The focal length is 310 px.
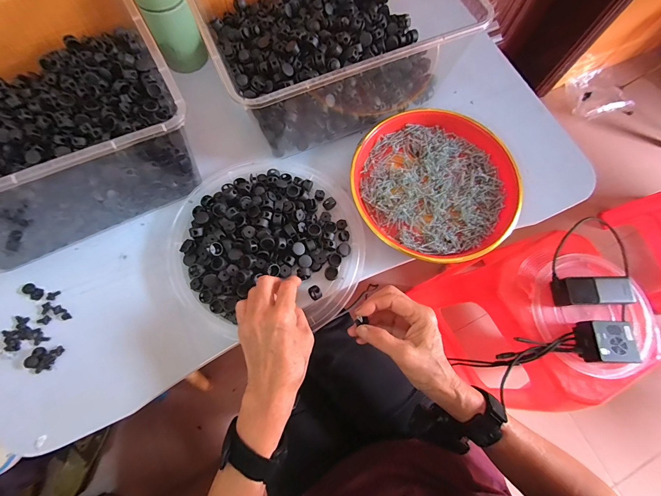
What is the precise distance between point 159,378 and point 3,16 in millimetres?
487

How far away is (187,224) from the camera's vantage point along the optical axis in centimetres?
38.6

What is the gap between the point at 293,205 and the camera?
39.2cm

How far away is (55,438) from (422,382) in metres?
0.379

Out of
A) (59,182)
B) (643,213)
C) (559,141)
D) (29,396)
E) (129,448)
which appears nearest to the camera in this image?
(29,396)

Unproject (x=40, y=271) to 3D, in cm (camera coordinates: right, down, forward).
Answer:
(-34.2, 2.8, 36.4)

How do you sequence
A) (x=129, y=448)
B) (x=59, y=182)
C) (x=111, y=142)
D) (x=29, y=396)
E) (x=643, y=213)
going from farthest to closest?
(x=643, y=213) → (x=129, y=448) → (x=59, y=182) → (x=29, y=396) → (x=111, y=142)

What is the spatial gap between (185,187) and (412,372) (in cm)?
34.9

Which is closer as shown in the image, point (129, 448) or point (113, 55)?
point (113, 55)

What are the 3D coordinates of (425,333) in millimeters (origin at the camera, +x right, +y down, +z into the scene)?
(97, 87, 315)

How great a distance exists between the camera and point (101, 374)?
0.340 m

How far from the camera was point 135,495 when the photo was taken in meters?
0.895

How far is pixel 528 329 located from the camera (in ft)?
2.023

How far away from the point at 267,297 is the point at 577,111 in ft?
5.665

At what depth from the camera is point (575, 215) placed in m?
1.255

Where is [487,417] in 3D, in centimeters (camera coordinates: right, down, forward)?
(15.8, 17.1, 31.1)

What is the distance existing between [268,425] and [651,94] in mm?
2153

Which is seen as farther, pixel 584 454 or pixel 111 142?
pixel 584 454

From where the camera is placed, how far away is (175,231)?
0.384 meters

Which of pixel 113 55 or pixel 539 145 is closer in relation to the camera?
pixel 113 55

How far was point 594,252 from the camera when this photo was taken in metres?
0.673

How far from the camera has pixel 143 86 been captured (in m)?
0.383

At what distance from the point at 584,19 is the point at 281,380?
5.132 feet
